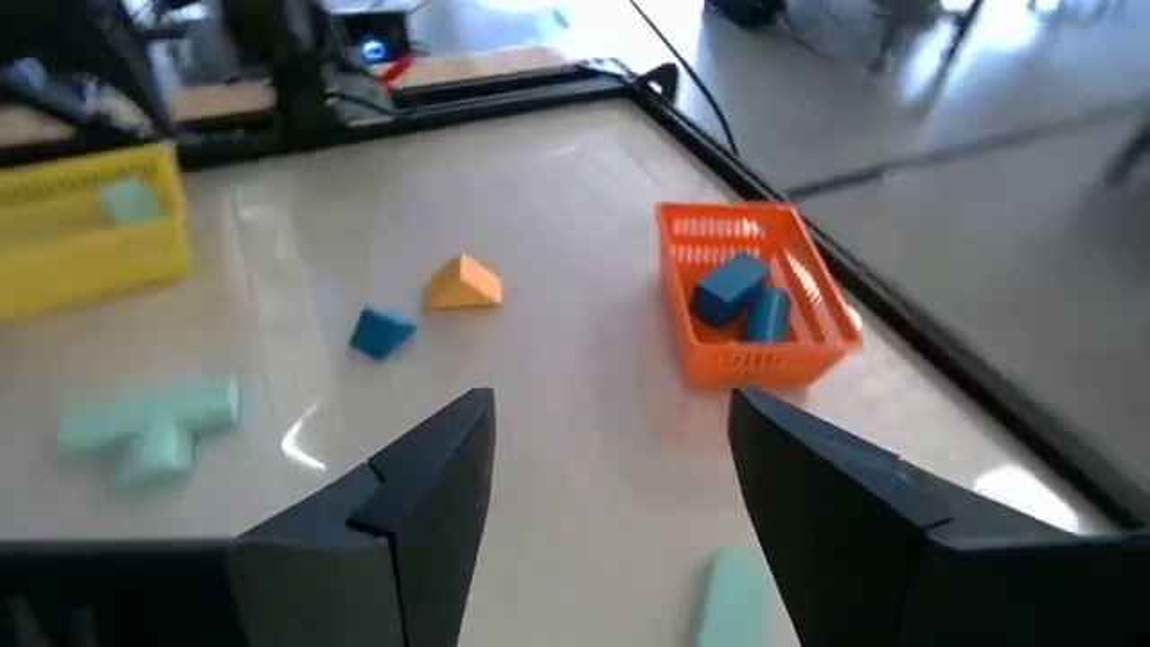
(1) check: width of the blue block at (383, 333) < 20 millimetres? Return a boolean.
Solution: false
